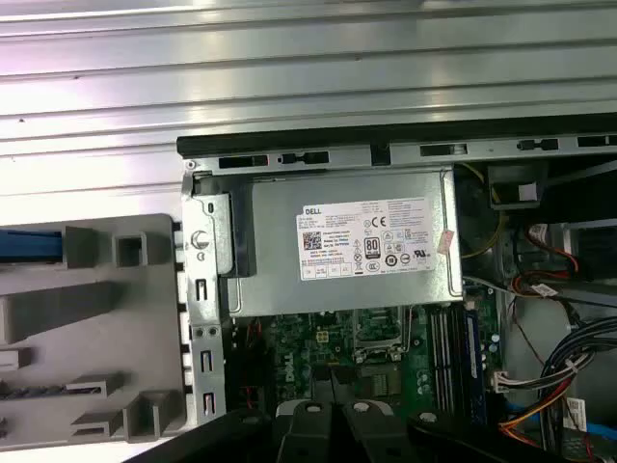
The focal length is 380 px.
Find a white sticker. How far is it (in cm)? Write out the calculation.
Position in the image: (361, 238)
Opposite edges: (298, 243), (431, 233)
Size in the image = sqrt((431 - 298)^2 + (243 - 233)^2) = 133 px
True size: about 7.8 cm
Distance from the camera = focal length * true size / size in the image = 380 * 7.8 / 133 = 22.3 cm
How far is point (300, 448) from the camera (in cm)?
8.8
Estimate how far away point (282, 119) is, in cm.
38.5
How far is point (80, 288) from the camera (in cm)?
31.7
